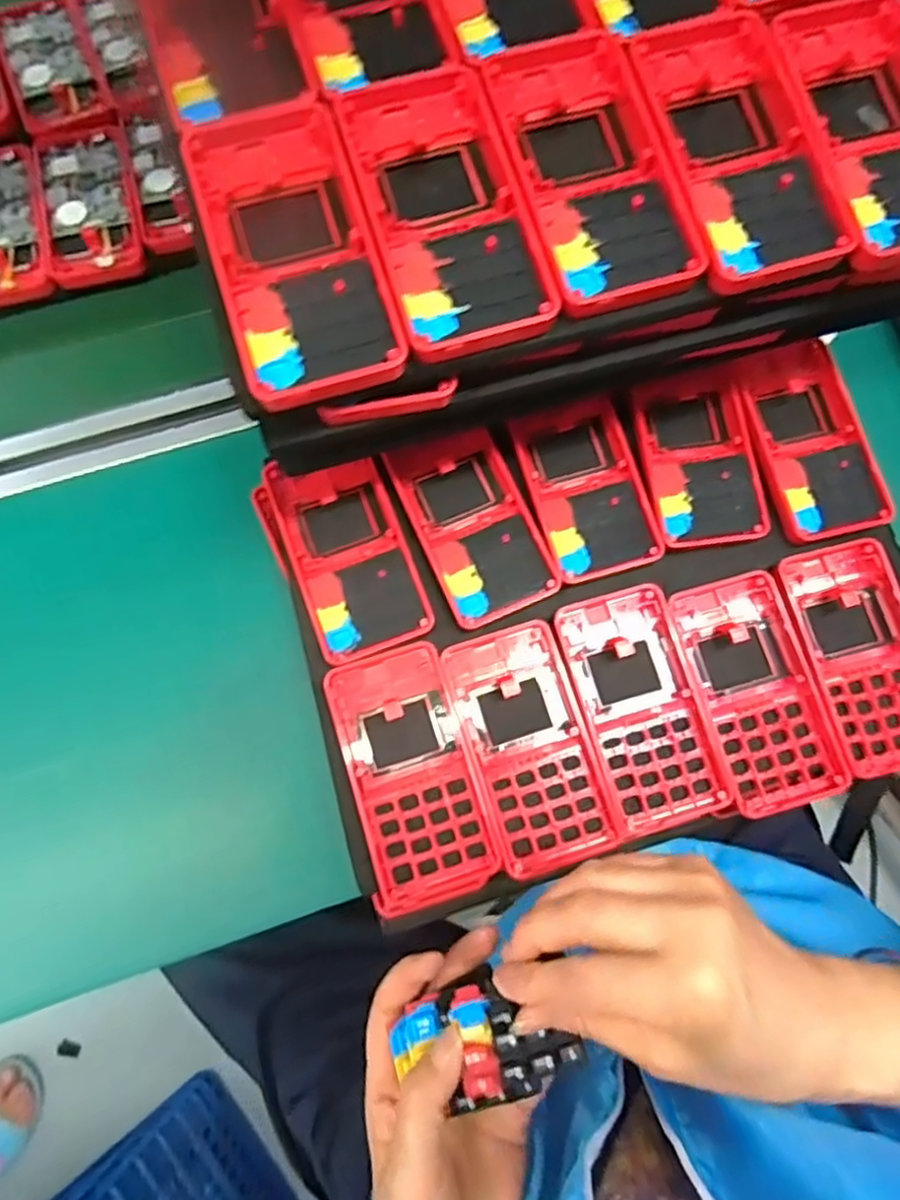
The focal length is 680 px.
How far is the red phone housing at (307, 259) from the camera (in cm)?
27.6
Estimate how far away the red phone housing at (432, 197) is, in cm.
28.0
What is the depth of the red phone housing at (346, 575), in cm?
37.7
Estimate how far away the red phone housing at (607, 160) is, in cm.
28.8
